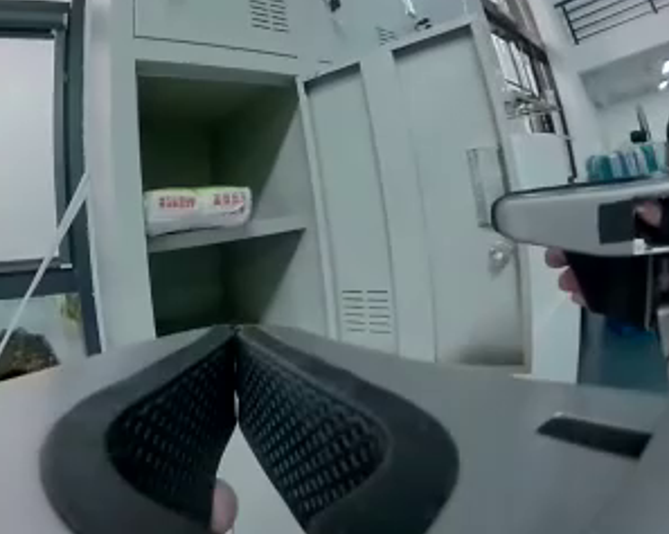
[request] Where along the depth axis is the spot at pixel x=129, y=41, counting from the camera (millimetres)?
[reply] 273 mm
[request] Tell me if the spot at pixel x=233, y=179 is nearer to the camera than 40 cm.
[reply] no
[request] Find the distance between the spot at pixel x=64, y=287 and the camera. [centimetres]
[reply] 76.5 cm
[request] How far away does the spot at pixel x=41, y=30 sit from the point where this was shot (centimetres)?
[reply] 60.1 cm
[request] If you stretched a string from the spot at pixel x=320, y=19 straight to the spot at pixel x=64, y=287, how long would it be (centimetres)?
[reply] 92.9 cm
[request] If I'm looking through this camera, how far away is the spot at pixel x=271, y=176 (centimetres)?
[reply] 57.4 cm
